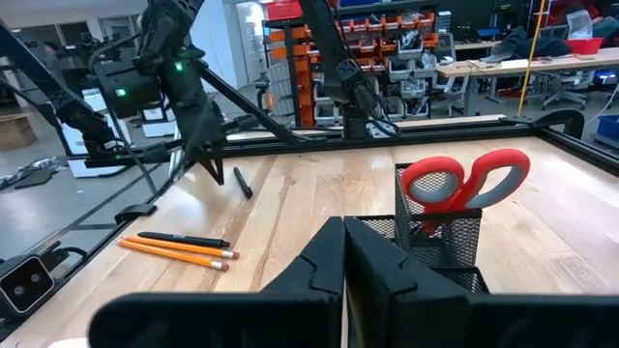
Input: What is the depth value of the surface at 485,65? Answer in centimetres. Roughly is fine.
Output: 221
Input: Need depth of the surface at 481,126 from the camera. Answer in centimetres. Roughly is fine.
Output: 68
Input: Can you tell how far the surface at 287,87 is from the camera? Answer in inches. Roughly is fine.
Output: 104
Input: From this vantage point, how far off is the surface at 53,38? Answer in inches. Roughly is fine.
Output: 158
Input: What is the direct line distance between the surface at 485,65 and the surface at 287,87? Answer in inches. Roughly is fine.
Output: 59
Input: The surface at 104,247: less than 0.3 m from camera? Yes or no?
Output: no
